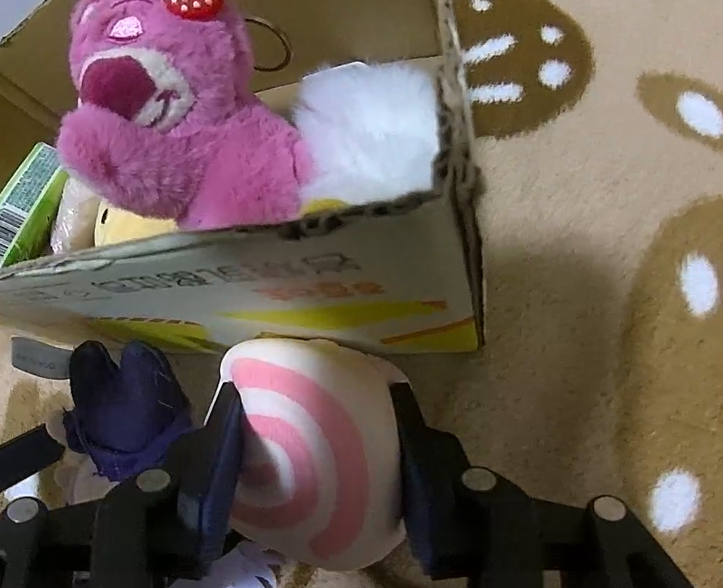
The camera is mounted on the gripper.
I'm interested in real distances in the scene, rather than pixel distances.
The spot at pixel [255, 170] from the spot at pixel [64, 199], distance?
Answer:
13.3 cm
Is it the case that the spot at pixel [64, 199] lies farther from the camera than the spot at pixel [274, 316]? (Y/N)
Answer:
Y
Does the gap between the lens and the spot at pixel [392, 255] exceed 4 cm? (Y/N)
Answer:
Y
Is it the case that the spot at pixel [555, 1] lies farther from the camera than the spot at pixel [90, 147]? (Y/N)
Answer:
Y
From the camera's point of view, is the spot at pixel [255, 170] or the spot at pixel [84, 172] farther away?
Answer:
The spot at pixel [255, 170]
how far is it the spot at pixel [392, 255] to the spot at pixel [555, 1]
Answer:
22.9 cm
